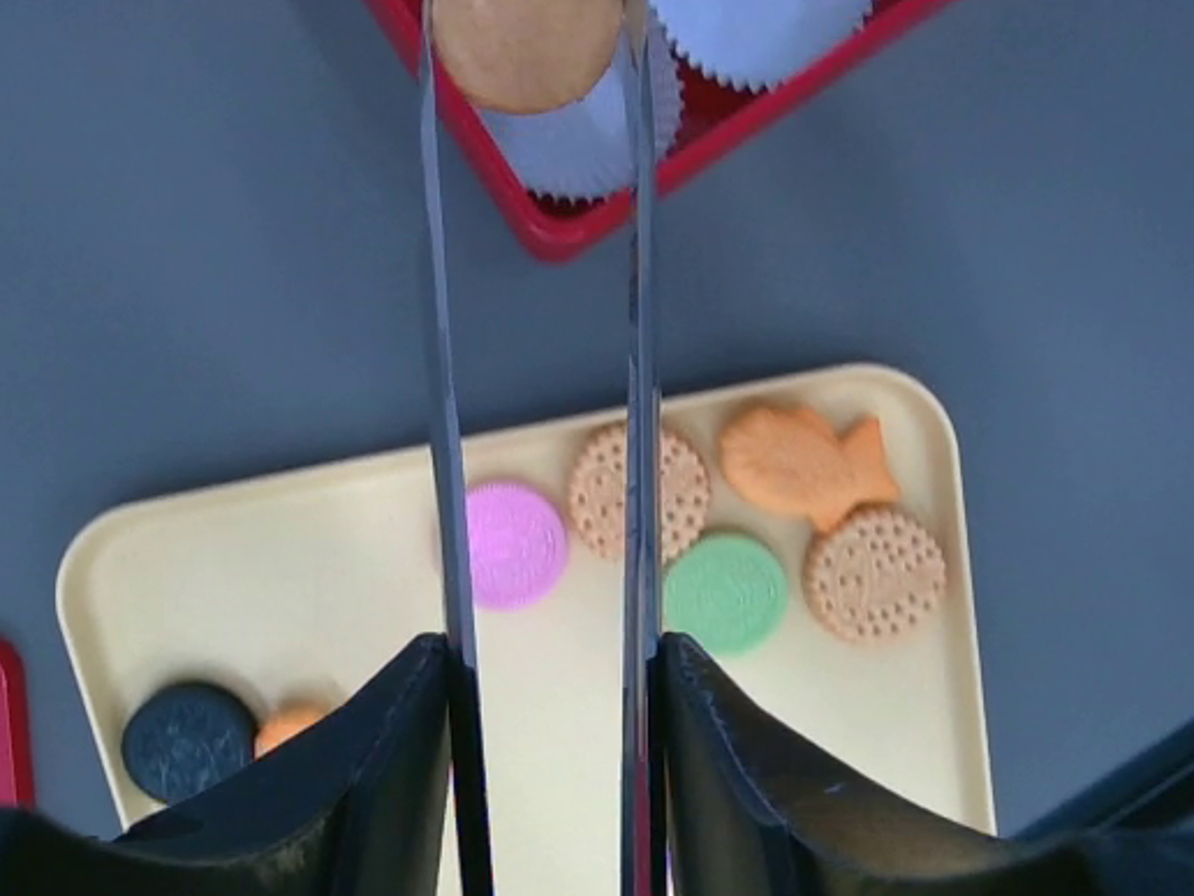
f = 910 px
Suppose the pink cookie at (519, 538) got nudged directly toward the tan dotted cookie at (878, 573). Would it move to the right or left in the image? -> right
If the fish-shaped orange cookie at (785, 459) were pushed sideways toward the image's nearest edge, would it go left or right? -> right
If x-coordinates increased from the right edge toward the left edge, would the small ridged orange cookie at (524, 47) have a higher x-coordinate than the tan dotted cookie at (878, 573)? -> yes
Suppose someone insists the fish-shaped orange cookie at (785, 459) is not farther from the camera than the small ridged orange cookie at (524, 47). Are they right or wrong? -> wrong
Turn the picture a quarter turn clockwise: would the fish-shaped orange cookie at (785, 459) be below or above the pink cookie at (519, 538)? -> below
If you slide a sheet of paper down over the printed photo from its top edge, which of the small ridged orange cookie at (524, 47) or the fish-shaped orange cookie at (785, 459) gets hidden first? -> the small ridged orange cookie
